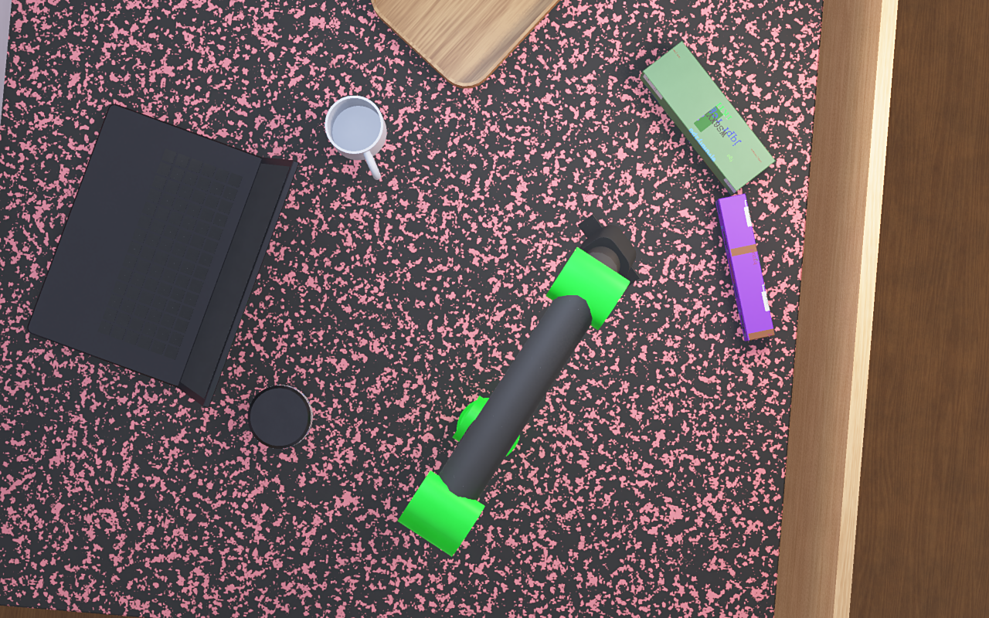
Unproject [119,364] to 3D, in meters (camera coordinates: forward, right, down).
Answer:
(2.981, -0.505, 0.074)

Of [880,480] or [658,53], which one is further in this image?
[880,480]

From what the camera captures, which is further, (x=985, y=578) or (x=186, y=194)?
(x=985, y=578)

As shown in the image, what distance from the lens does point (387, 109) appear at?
300.2cm

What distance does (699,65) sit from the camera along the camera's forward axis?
2.93m

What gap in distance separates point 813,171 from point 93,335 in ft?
3.68

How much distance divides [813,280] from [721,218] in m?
0.34

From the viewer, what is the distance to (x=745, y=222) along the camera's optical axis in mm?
2950

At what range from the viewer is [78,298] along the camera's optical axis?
9.788 ft

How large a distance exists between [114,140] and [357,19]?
366 millimetres

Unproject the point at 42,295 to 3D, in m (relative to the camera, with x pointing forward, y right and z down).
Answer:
(2.984, -0.609, -0.018)

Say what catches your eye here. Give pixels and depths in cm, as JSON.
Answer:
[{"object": "mug", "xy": [357, 130], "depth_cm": 299.7}, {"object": "can", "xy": [280, 416], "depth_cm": 295.6}]

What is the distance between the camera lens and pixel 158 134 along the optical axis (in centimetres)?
298.9

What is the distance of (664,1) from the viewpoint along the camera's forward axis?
3.00 meters

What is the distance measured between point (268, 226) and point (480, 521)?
1.670 feet

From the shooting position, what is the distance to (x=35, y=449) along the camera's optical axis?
2990 mm

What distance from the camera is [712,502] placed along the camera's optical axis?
2.99 m
